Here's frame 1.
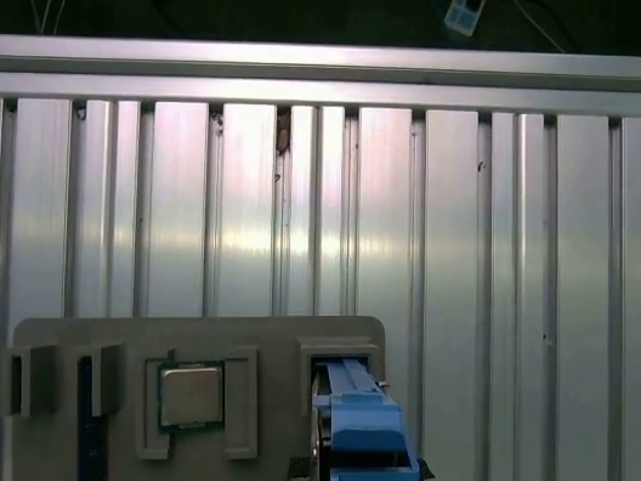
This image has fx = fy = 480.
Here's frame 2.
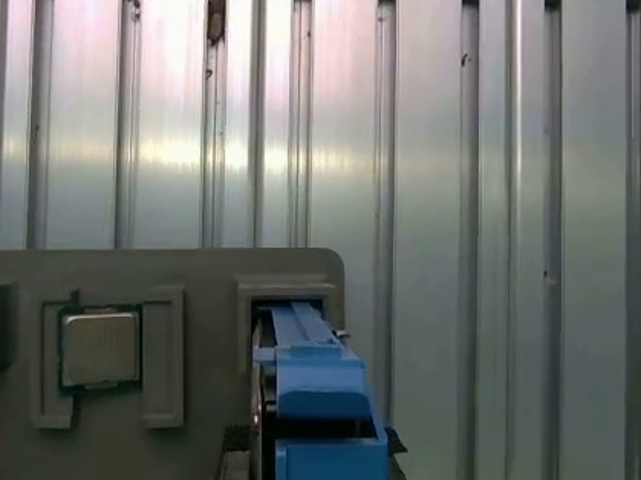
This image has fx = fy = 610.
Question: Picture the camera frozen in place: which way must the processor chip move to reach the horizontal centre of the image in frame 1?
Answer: Right

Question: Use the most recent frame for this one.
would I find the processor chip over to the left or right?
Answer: Left

